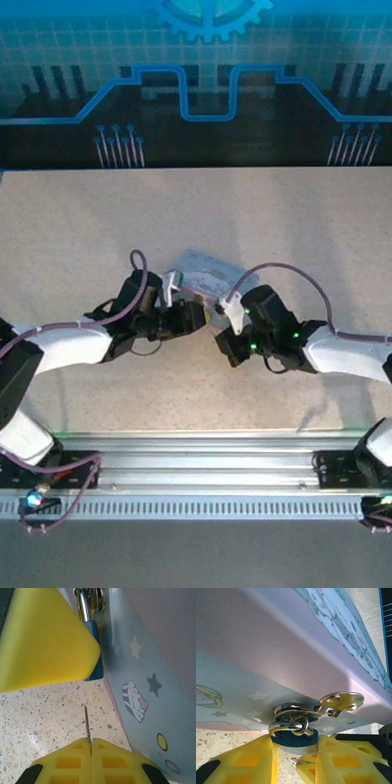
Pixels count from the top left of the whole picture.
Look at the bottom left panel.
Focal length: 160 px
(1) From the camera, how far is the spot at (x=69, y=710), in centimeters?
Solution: 14.7 cm, roughly.
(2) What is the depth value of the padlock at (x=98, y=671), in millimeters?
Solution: Approximately 71 mm.
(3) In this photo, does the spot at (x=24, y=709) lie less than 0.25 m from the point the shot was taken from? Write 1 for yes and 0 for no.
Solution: 1
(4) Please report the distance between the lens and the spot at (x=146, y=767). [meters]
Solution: 0.062 m or so.
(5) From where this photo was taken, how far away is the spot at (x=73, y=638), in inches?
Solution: I'd estimate 2.0 in.
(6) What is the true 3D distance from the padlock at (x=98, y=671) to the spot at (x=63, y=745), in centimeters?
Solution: Around 9.4 cm, point to point.
